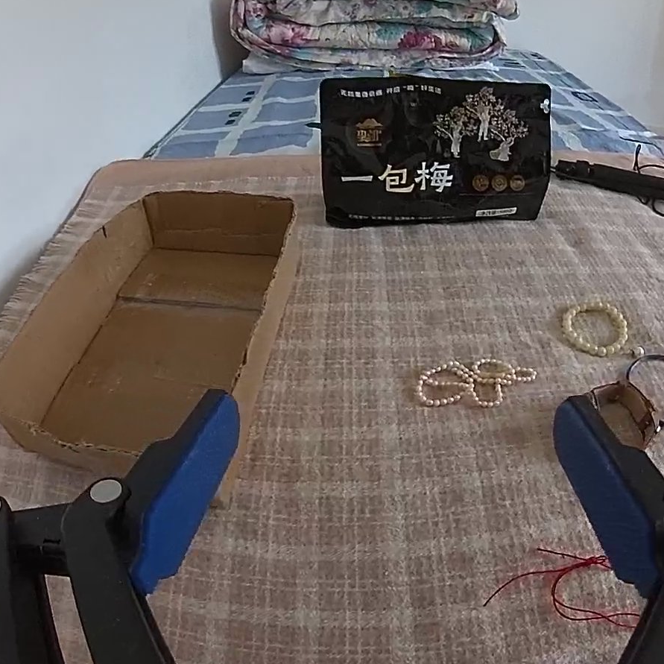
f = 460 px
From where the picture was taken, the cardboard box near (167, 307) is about 35.0 centimeters away.
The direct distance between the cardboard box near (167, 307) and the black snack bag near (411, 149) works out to 26.8 centimeters.
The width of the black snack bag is 14.3 centimeters.
